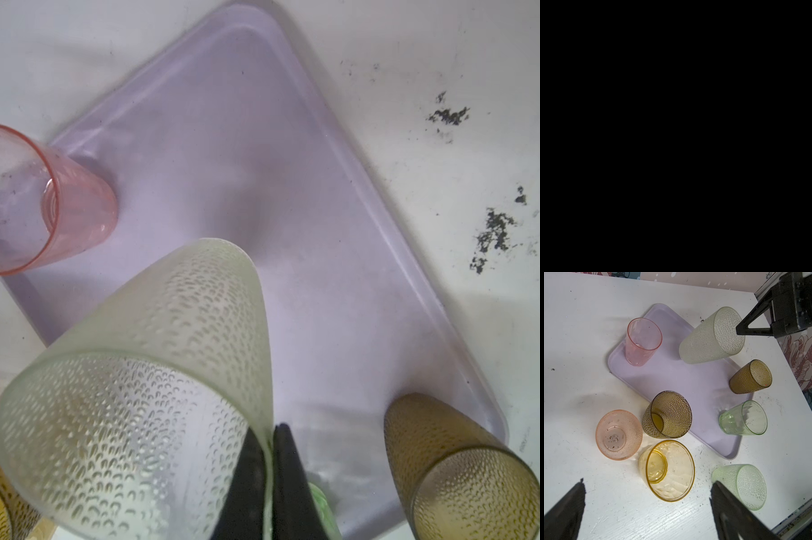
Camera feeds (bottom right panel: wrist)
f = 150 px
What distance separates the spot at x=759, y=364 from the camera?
Roughly 0.451 meters

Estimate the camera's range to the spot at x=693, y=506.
Roughly 0.334 meters

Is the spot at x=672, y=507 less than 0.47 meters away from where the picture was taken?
Yes

